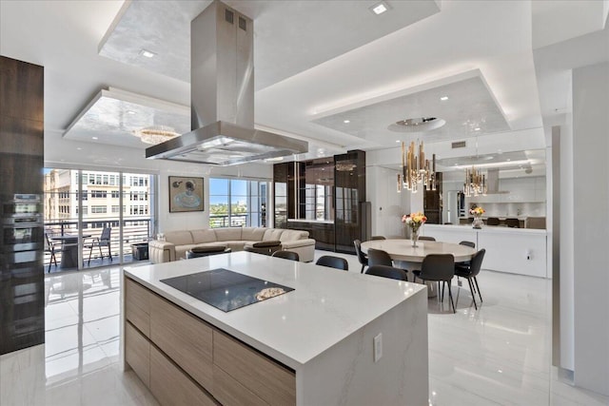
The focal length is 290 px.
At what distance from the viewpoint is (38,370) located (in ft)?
8.50

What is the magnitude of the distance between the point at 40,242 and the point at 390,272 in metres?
3.61

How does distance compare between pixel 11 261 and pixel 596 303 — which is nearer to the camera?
pixel 596 303

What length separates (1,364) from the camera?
2668 millimetres

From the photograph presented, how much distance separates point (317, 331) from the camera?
4.27 ft

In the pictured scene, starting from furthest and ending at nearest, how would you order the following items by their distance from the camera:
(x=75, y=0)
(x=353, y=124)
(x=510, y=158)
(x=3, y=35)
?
(x=510, y=158), (x=353, y=124), (x=3, y=35), (x=75, y=0)

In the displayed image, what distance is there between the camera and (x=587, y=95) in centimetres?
227

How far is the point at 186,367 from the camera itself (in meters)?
1.74

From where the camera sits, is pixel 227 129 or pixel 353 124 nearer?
pixel 227 129

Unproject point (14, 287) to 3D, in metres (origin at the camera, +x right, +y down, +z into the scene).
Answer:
(-2.91, 0.85, 2.94)

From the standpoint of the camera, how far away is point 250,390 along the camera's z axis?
1.28 metres

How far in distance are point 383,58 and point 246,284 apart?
263 centimetres

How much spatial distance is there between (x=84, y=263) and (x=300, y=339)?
7595 millimetres

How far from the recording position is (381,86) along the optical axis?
3783mm

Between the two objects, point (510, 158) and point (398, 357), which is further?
point (510, 158)

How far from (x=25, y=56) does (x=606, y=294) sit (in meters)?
5.63

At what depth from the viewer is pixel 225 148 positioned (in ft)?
7.12

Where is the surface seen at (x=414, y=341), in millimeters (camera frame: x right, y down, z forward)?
(681, 860, 1811)

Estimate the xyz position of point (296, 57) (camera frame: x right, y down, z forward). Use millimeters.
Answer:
(-70, -1253, 2516)

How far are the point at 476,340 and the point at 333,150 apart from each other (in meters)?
5.58

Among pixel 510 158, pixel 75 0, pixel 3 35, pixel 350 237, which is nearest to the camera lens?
pixel 75 0

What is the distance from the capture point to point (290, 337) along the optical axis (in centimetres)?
125

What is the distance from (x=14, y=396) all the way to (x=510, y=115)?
6968 millimetres
